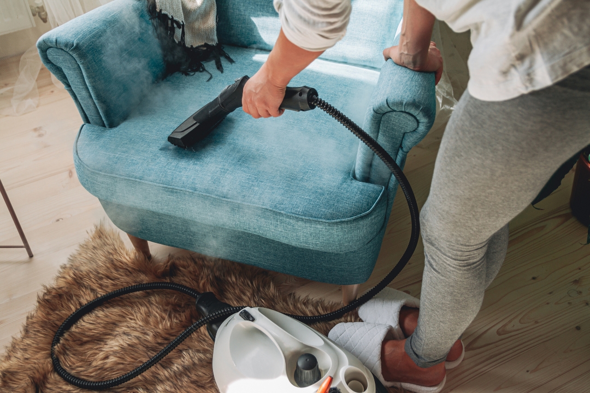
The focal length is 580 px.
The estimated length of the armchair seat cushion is 63.9 centimetres.
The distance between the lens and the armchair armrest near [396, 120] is 108.6 centimetres.
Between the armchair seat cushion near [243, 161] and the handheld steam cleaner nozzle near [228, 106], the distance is 12.1 centimetres.
